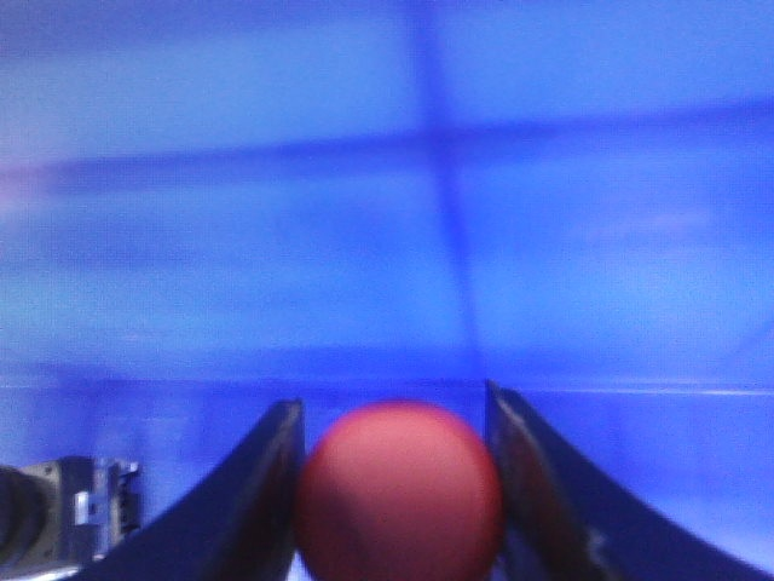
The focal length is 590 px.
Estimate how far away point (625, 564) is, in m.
0.070
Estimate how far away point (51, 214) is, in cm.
8.3
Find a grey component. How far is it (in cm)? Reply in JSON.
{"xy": [59, 507], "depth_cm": 14.8}
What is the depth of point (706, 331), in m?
0.113
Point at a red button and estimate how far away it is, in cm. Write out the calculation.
Position in the image: (400, 490)
Edges: (298, 491), (502, 491)
Size in the image = 502 − 298 = 204 px
Real size ≈ 3.4 cm
Distance from the camera = focal length × real size ÷ size in the image = 590 × 3.4 ÷ 204 = 9.8 cm
